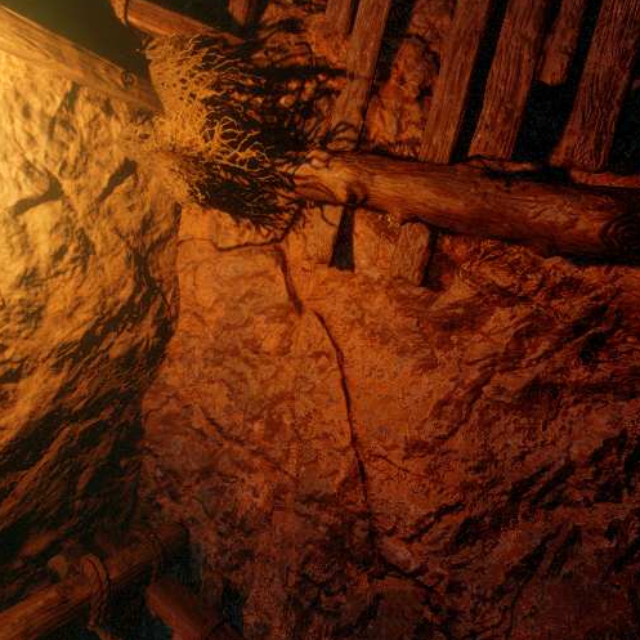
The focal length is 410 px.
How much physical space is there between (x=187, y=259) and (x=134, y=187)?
0.81m

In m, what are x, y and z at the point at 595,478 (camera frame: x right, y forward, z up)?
(1.72, 2.52, -0.98)

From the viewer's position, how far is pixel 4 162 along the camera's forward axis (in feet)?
8.70

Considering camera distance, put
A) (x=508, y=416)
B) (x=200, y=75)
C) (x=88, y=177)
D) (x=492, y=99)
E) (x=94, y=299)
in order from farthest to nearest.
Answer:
(x=94, y=299), (x=88, y=177), (x=508, y=416), (x=200, y=75), (x=492, y=99)

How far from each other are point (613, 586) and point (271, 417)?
2591mm

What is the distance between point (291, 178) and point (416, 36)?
133 centimetres

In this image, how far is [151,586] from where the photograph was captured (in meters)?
3.68

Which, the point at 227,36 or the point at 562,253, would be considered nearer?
the point at 562,253

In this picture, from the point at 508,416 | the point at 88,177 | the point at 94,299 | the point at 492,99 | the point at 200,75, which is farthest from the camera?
the point at 94,299

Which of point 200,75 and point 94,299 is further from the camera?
point 94,299

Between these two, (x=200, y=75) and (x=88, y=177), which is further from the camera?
(x=88, y=177)

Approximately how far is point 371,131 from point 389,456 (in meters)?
2.30

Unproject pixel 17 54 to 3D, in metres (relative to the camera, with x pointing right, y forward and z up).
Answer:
(-1.70, 2.35, 1.50)

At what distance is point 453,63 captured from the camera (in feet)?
7.86

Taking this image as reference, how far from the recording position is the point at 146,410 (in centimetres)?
423

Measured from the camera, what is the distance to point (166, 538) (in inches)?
152

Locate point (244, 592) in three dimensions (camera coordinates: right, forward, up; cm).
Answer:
(-66, 389, -242)

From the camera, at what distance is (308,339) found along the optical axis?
3512 millimetres

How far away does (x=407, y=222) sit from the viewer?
2362 mm

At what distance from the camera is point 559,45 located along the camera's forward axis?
2.11m

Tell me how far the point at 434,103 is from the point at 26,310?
10.2ft

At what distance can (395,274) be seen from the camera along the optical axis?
2.67 m

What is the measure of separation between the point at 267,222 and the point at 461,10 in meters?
2.02
